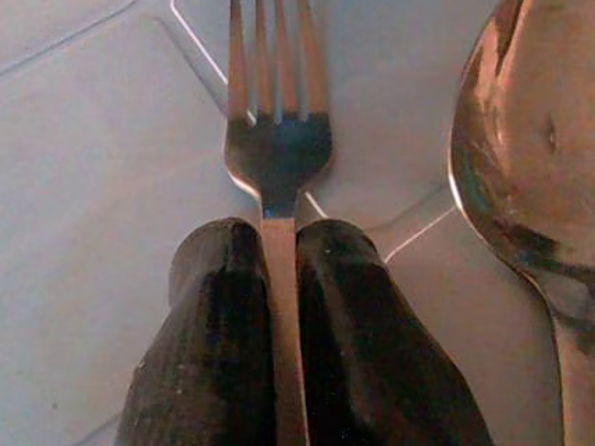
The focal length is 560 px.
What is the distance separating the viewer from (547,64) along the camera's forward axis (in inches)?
4.43

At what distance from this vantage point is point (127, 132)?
0.413ft

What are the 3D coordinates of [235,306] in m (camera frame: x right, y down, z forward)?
(-0.008, 0.010, 0.069)

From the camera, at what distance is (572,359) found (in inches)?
3.68

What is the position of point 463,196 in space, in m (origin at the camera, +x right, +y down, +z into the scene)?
(0.030, -0.005, 0.108)

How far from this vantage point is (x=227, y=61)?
134mm

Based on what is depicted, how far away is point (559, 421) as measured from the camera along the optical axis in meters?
0.090

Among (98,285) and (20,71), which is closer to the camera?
(98,285)

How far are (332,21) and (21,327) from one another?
0.098m

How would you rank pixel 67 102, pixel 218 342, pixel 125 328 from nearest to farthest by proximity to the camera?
pixel 218 342, pixel 125 328, pixel 67 102

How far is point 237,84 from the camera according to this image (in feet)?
0.425

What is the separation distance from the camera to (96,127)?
0.129m

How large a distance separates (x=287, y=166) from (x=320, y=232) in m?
0.028

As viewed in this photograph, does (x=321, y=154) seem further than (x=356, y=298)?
Yes

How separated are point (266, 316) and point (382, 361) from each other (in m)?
0.016

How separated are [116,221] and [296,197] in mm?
38

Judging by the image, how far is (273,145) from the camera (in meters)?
0.119

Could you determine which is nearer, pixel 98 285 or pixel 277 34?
pixel 98 285

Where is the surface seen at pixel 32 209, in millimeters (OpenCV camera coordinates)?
(-58, -3, 118)

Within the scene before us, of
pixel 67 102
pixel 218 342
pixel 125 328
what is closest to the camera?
pixel 218 342

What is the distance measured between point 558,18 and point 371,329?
8.3 cm

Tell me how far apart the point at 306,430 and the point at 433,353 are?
0.81 inches

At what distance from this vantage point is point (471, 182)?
0.107 metres
